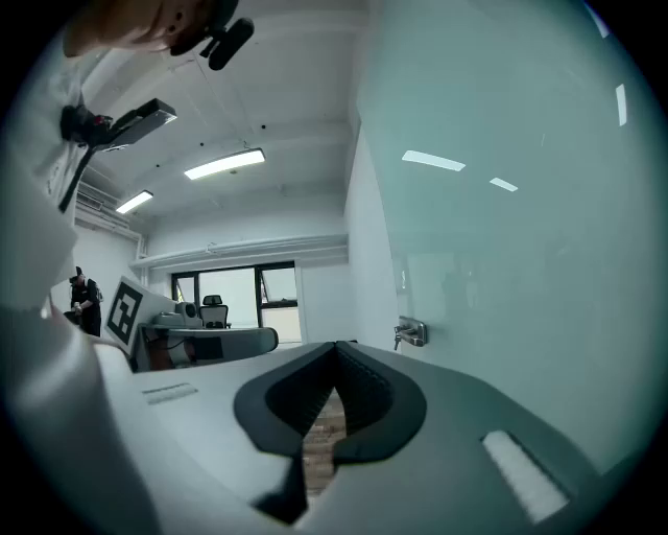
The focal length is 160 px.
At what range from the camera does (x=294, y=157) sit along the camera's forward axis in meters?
2.156

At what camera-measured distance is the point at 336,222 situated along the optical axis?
2740 mm

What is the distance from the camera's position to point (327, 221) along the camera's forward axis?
107.65 inches

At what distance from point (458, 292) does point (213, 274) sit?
12.153 ft

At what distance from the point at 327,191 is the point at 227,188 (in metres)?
1.923

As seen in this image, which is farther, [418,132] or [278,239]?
[278,239]

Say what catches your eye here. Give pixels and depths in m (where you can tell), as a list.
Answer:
- door (522,208)
- handle (410,332): 0.473 m

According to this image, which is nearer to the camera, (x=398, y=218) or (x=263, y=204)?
(x=398, y=218)

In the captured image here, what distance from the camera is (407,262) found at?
0.526 meters

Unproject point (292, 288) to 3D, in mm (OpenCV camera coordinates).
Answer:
(-827, 471, 2814)

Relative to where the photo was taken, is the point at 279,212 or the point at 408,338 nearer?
the point at 408,338

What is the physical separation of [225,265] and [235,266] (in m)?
0.179

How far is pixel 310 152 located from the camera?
2.113 meters

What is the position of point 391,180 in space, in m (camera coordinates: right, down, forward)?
(0.214, -0.327, 0.559)

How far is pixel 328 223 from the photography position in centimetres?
272.8

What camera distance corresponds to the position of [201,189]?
7.248ft

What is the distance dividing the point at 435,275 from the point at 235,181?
127.27 inches

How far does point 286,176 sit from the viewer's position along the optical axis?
2509 millimetres
